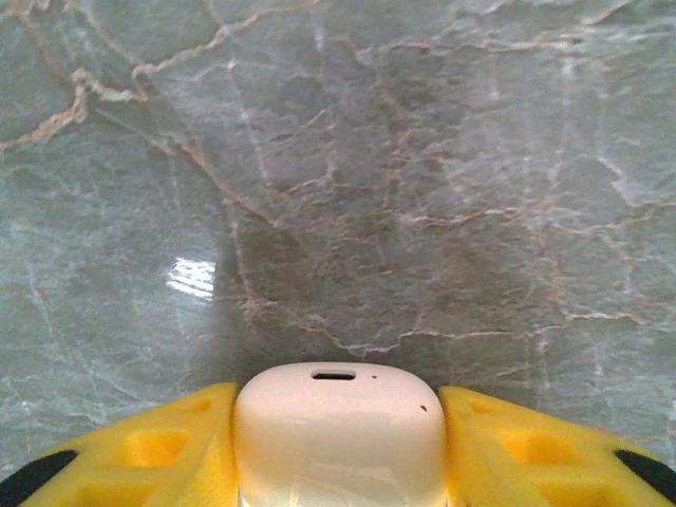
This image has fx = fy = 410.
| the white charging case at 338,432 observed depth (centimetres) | 7.9 |
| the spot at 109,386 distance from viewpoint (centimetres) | 10.3 |
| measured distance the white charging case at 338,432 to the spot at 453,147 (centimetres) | 5.8 |
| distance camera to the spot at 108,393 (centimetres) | 10.4 |
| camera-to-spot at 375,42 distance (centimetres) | 7.0 |
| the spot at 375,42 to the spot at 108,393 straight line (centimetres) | 10.2 |
